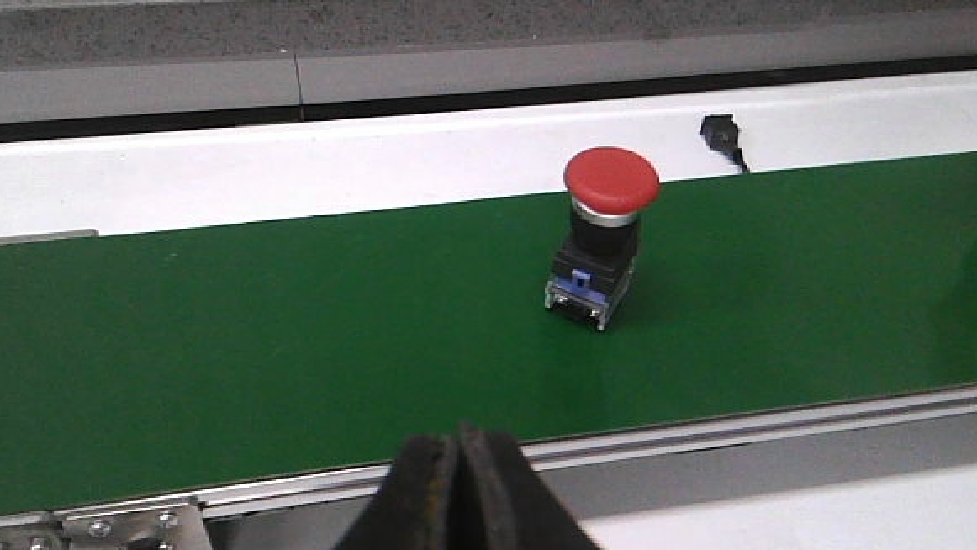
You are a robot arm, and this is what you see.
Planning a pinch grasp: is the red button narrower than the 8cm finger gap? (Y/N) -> Y
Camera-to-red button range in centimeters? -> 31.2
